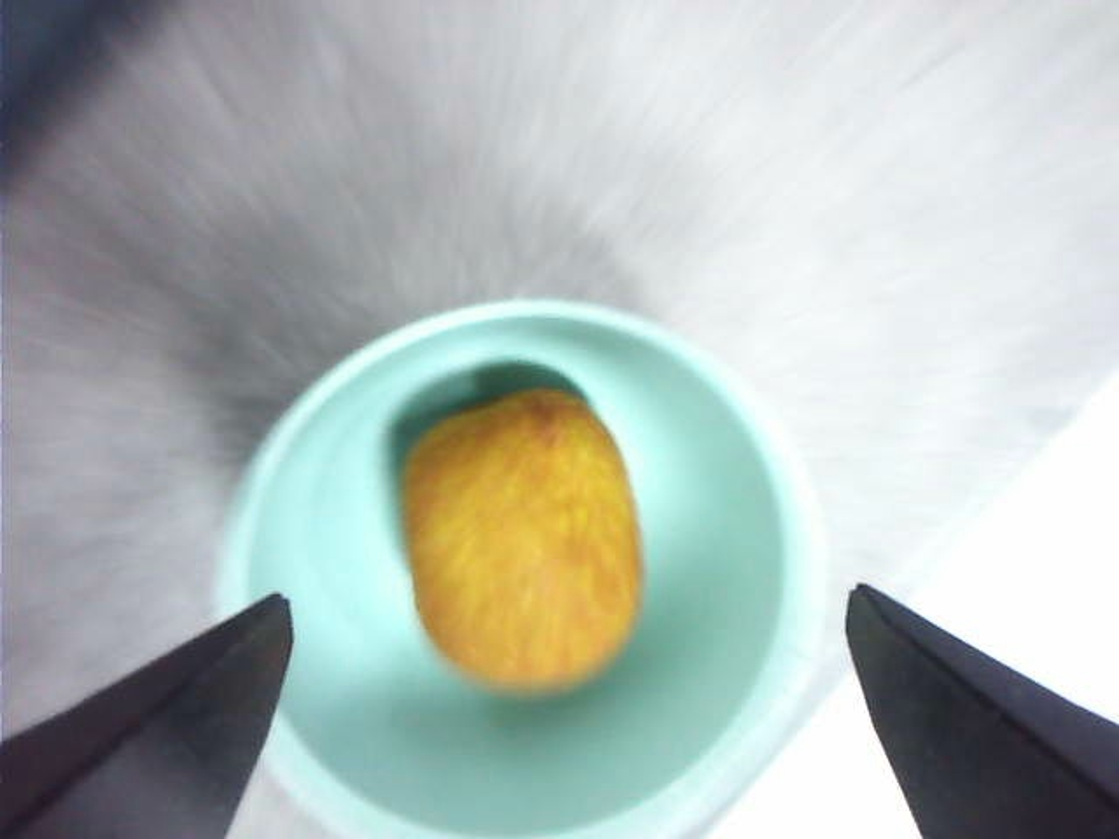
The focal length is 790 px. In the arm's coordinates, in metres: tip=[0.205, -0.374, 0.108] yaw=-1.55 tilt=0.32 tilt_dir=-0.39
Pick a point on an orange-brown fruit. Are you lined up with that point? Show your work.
Orange-brown fruit: pixel (523, 533)
Where the gripper would land: (549, 546)
Gap right in the picture ~ -0.005 m
Gap up in the picture ~ 0.003 m
Picture right, in the arm's axes = (cos(yaw), sin(yaw)) = (cos(-1.55), sin(-1.55)) = (0.021, -1.000)
Picture up, in the arm's axes = (-sin(yaw), cos(yaw)) = (1.000, 0.021)
Move = gap right * picture right + gap up * picture up = -0.005 * (0.021, -1.000) + 0.003 * (1.000, 0.021) = (0.003, 0.005) m
Goal = tip + move = (0.205, -0.374) + (0.003, 0.005) = (0.208, -0.369) m
Distance to move = sqrt(0.003**2 + 0.005**2) = 0.006 m
Lined up (within 0.02 m)? 0.006 < 0.02, so yes
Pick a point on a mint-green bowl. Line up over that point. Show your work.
Mint-green bowl: pixel (735, 523)
Where the gripper would land: (549, 546)
Gap right in the picture ~ 0.044 m
Gap up in the picture ~ 0.001 m
Picture right, in the arm's axes = (cos(yaw), sin(yaw)) = (cos(-1.55), sin(-1.55)) = (0.021, -1.000)
Picture up, in the arm's axes = (-sin(yaw), cos(yaw)) = (1.000, 0.021)
Move = gap right * picture right + gap up * picture up = 0.044 * (0.021, -1.000) + 0.001 * (1.000, 0.021) = (0.002, -0.044) m
Goal = tip + move = (0.205, -0.374) + (0.002, -0.044) = (0.207, -0.418) m
Distance to move = sqrt(0.002**2 + (-0.044)**2) = 0.044 m
Lined up already (within 0.02 m)? 0.044 >= 0.02, so no
